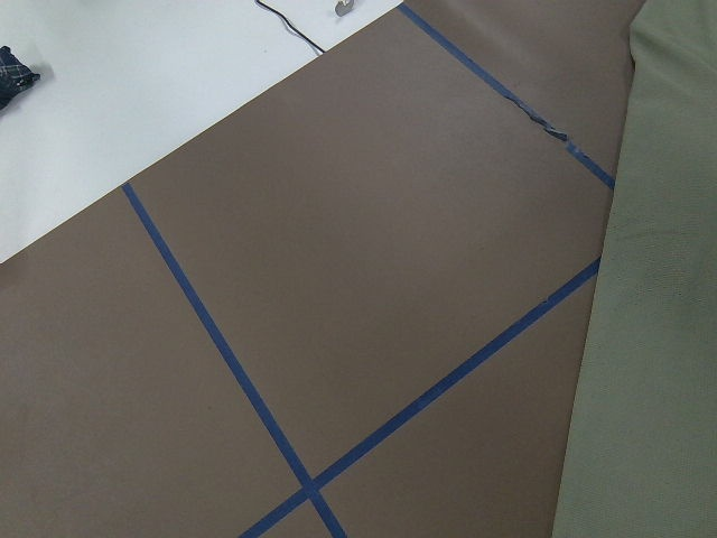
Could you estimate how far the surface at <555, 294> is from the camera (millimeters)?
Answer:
480
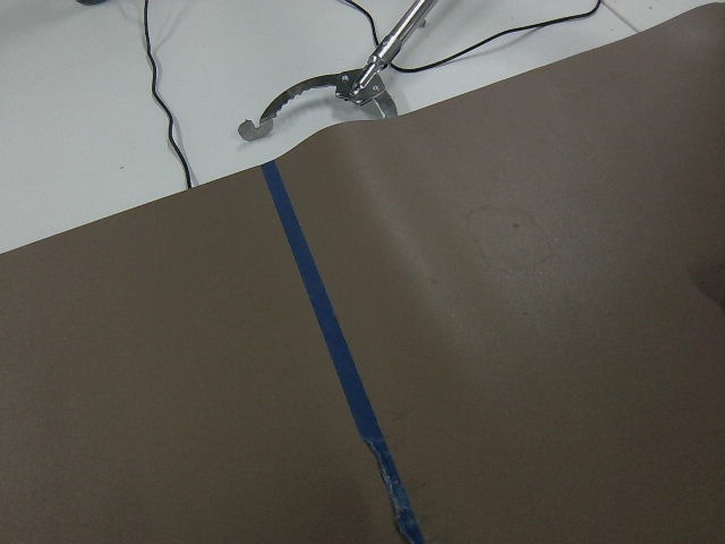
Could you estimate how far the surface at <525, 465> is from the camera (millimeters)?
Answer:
236
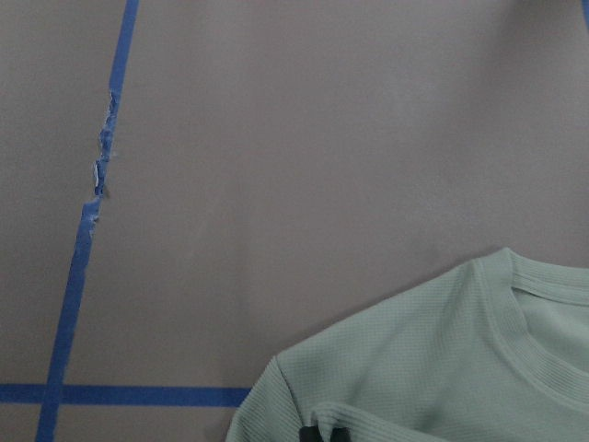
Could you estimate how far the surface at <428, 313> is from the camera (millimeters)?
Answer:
265
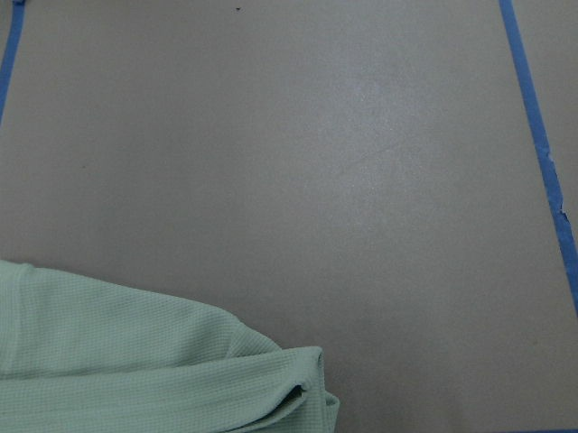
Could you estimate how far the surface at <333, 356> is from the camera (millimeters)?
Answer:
253
